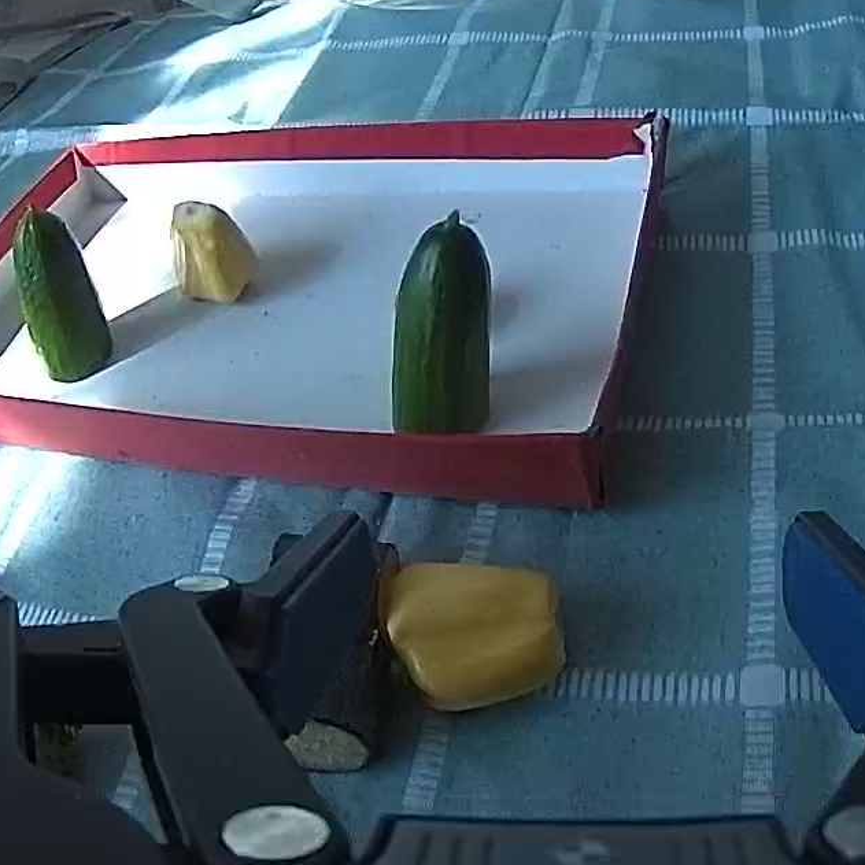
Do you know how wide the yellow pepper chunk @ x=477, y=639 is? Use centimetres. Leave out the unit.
4.7
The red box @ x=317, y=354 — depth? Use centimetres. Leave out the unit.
39.7
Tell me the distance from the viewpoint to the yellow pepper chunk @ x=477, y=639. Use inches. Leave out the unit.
10.6
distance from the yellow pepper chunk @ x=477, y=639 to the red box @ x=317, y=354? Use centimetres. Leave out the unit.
16.4
